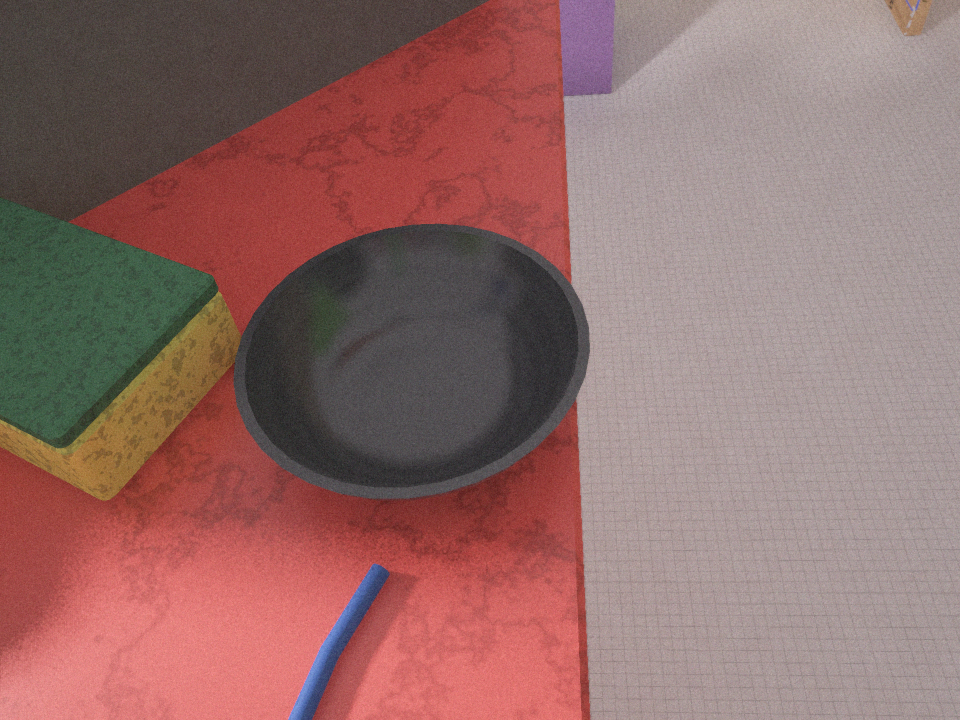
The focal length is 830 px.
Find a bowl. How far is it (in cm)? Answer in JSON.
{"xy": [411, 361], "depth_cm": 24.6}
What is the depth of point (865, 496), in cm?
102.8
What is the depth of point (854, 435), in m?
1.084
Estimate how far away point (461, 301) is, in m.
0.253
